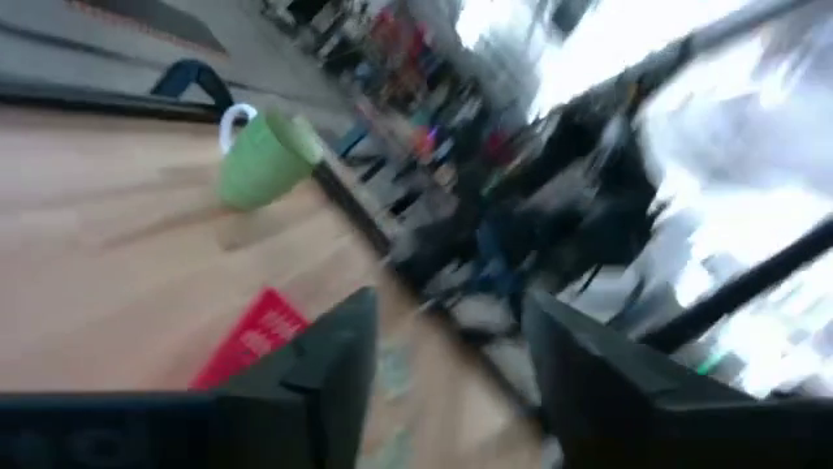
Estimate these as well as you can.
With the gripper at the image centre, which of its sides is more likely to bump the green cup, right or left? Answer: left
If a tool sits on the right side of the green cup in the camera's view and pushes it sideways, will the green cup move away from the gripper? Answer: yes
